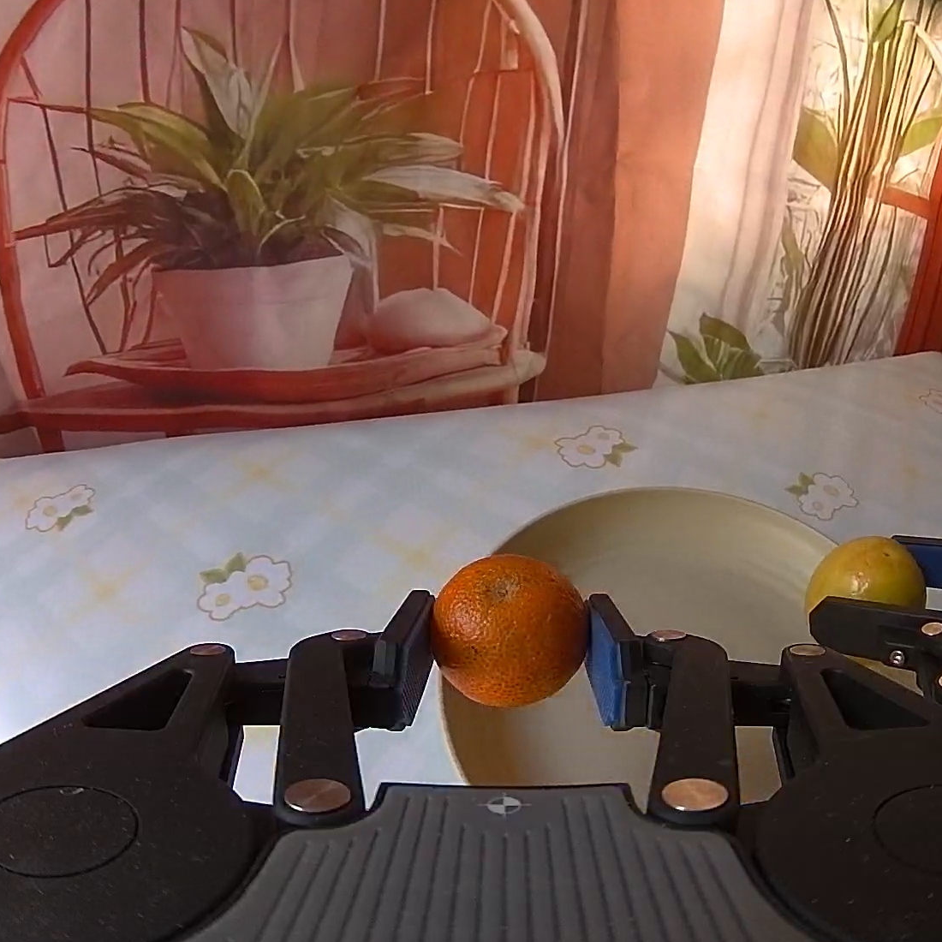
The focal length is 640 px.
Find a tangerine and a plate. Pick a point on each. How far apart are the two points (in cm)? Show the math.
Tangerine: pixel (510, 623), depth ≈ 12.9 cm
Plate: pixel (696, 562), depth ≈ 27.9 cm
Offset across the image ≈ 8.7 cm
Depth offset = 27.9 - 12.9 = 15.0 cm
Total distance = √(offset across the image² + depth offset²) = √(8.7² + 15.0²) = 17.3 cm
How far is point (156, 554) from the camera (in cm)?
27.6
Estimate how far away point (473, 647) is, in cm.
12.9
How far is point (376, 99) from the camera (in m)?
0.344
